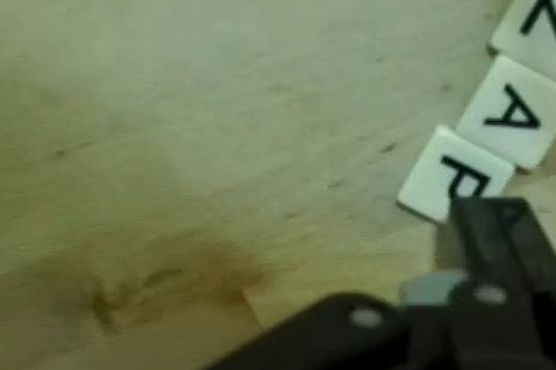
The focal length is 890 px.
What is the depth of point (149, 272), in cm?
19.9
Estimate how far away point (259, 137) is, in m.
0.186
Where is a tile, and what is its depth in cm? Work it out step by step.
Position in the image: (459, 169)
Opposite edges: (435, 220), (475, 146)
Apparent size = √((475 - 435)² + (220 - 146)²) = 84 px
Real size ≈ 1.8 cm
Depth = focal length · real size / apparent size = 890 · 1.8 / 84 = 19.1 cm
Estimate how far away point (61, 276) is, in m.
0.200
